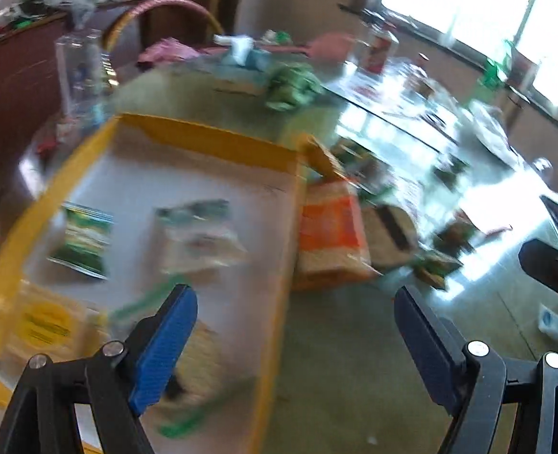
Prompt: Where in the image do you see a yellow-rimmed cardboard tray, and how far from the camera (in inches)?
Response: x=213, y=136, 12.1 inches

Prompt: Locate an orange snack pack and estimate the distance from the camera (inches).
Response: x=333, y=234, 10.3 inches

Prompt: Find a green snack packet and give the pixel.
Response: x=83, y=241

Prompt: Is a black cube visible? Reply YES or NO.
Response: NO

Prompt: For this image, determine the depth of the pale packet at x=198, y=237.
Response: About 9.3 inches

